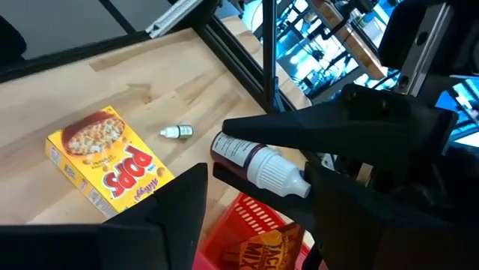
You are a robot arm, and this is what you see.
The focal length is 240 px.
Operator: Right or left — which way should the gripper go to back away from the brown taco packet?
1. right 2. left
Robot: 2
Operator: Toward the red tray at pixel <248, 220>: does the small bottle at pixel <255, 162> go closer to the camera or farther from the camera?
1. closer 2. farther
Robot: 2
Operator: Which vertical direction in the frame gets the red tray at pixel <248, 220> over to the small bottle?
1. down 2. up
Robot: 2
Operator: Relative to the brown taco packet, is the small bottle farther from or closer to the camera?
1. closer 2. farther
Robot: 1
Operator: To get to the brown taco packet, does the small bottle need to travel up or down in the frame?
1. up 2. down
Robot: 2
